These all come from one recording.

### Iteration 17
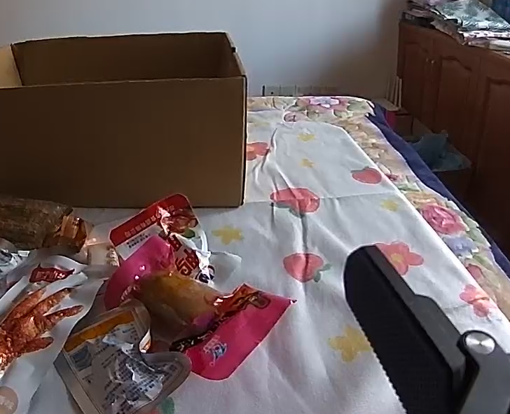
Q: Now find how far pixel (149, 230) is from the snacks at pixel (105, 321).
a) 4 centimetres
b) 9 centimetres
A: b) 9 centimetres
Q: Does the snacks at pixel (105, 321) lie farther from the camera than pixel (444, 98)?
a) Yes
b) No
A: b) No

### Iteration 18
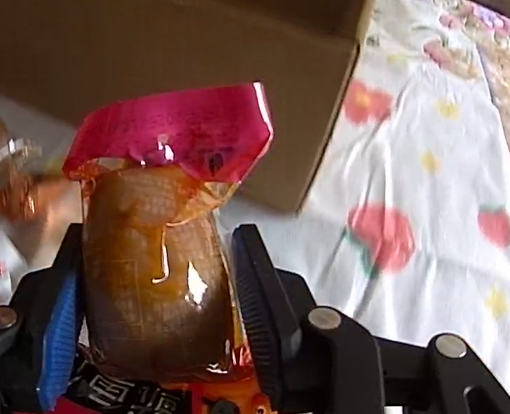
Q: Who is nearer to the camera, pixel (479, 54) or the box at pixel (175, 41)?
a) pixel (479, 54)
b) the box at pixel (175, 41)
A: b) the box at pixel (175, 41)
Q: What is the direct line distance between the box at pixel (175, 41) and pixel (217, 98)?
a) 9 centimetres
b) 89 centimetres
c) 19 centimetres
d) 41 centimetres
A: a) 9 centimetres
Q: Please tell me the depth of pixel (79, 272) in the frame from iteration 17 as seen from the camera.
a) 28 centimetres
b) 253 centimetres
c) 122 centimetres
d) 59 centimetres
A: a) 28 centimetres
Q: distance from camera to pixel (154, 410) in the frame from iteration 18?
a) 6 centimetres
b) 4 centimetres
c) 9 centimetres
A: c) 9 centimetres
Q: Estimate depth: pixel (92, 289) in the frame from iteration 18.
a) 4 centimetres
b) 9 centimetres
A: b) 9 centimetres
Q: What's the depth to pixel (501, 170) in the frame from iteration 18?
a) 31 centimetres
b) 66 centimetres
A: a) 31 centimetres
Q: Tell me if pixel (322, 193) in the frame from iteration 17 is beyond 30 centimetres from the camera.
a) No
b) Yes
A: b) Yes
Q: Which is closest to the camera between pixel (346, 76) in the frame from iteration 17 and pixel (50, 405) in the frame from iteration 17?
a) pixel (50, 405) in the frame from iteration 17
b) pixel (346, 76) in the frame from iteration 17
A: a) pixel (50, 405) in the frame from iteration 17
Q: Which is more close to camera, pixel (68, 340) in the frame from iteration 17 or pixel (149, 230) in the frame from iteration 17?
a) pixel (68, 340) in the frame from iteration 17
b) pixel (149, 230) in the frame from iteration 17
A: a) pixel (68, 340) in the frame from iteration 17
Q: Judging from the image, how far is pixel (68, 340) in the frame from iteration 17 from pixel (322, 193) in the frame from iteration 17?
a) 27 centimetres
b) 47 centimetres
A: a) 27 centimetres
